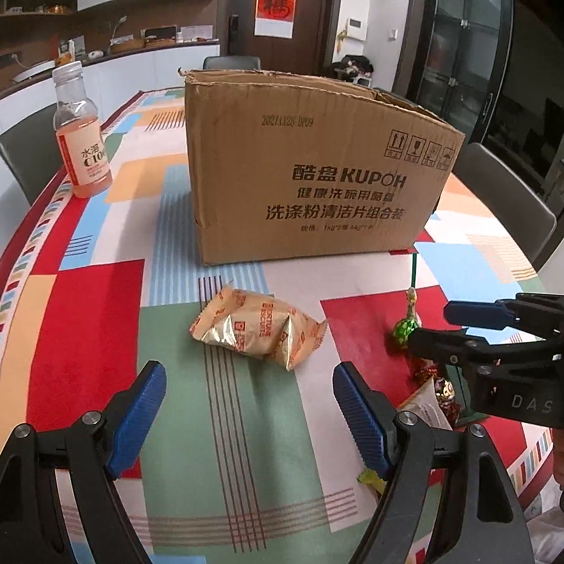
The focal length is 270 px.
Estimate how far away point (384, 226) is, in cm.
22.1
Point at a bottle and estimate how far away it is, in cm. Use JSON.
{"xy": [77, 130], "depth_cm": 22.8}
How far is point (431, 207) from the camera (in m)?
0.21
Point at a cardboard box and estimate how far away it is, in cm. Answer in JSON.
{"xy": [301, 165], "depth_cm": 16.1}
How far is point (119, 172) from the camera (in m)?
0.34
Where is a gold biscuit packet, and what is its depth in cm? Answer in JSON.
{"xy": [251, 324], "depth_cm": 16.1}
